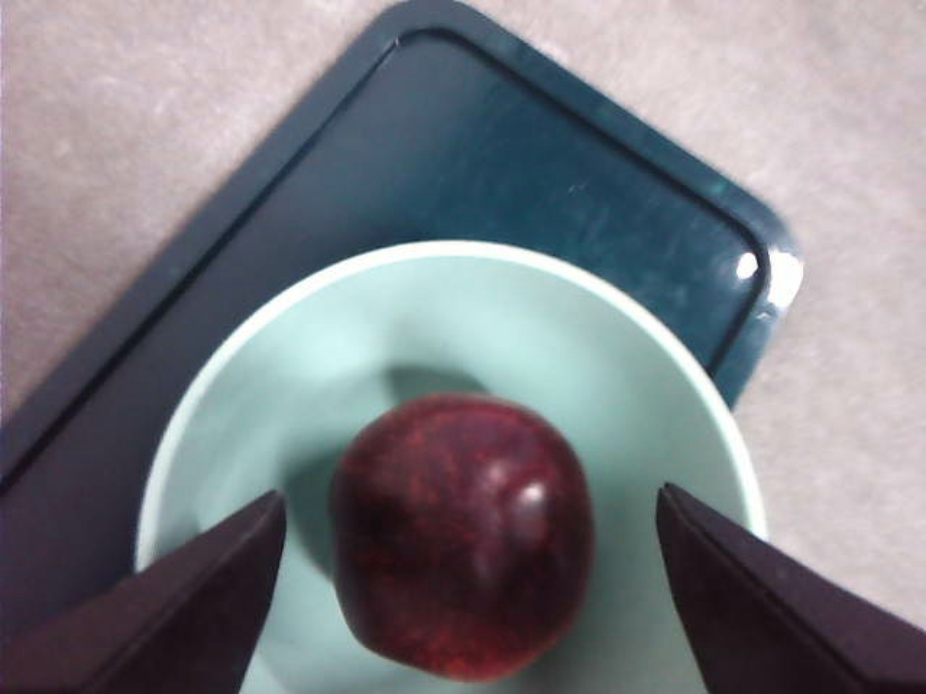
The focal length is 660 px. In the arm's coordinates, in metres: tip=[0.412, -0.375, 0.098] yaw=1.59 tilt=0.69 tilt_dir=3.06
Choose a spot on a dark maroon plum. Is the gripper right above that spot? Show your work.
Dark maroon plum: at (460, 506)
Going straight down, the gripper lands at: (479, 505)
Error right in the picture ≈ -0.003 m
Error up in the picture ≈ 0.000 m
Picture right, in the arm's axes = (cos(yaw), sin(yaw)) = (cos(1.59), sin(1.59)) = (-0.019, 1.000)
Picture up, in the arm's axes = (-sin(yaw), cos(yaw)) = (-1.000, -0.019)
Move = error right × picture right + error up × picture up = -0.003 × (-0.019, 1.000) + 0.000 × (-1.000, -0.019) = (0.000, -0.003) m
Goal = tip + move = (0.412, -0.375) + (0.000, -0.003) = (0.412, -0.378) m
Length of the move = √(0.000² + (-0.003)²) = 0.003 m
Lined up (within 0.02 m)? 0.003 < 0.02, so yes
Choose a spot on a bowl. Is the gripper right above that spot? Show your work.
Bowl: at (397, 324)
Going straight down, the gripper lands at: (479, 505)
Error right in the picture ≈ -0.017 m
Error up in the picture ≈ 0.045 m
Picture right, in the arm's axes = (cos(yaw), sin(yaw)) = (cos(1.59), sin(1.59)) = (-0.019, 1.000)
Picture up, in the arm's axes = (-sin(yaw), cos(yaw)) = (-1.000, -0.019)
Move = error right × picture right + error up × picture up = -0.017 × (-0.019, 1.000) + 0.045 × (-1.000, -0.019) = (-0.045, -0.018) m
Goal = tip + move = (0.412, -0.375) + (-0.045, -0.018) = (0.367, -0.393) m
Length of the move = √((-0.045)² + (-0.018)²) = 0.048 m
Lined up (within 0.02 m)? 0.048 ≥ 0.02, so no
